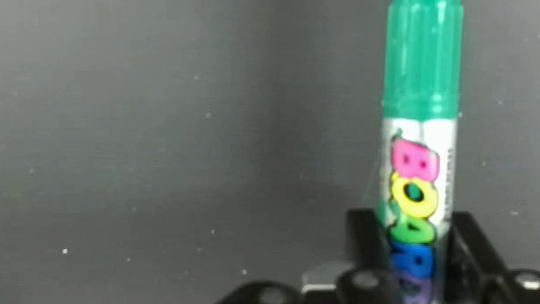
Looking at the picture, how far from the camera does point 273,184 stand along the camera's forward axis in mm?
207

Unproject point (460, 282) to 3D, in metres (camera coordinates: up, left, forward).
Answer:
(-0.031, -0.045, 0.151)

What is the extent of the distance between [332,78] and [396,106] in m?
0.049

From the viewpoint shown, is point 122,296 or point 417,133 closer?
point 417,133

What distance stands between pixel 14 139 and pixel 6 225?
29mm

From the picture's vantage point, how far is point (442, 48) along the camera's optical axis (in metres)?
0.148

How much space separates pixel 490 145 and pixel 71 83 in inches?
5.14

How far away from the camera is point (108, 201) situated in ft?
0.685

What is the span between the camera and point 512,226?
21.0 centimetres

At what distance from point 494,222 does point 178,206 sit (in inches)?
4.05

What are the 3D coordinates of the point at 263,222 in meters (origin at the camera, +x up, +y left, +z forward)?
(-0.023, 0.002, 0.210)

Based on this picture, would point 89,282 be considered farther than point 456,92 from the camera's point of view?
Yes

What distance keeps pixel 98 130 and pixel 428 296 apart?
0.111m

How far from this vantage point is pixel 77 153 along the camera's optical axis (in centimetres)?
20.5

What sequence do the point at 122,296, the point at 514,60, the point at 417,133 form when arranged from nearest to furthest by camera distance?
1. the point at 417,133
2. the point at 514,60
3. the point at 122,296

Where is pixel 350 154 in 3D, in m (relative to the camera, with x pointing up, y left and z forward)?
(-0.001, -0.026, 0.204)

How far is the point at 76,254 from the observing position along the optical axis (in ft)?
0.701

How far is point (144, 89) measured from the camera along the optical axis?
0.655 ft

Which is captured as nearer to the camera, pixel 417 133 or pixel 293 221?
pixel 417 133

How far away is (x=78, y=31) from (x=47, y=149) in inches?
1.49

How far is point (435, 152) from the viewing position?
0.150 metres

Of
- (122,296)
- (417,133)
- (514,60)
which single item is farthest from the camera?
(122,296)

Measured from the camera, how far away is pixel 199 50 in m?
0.196
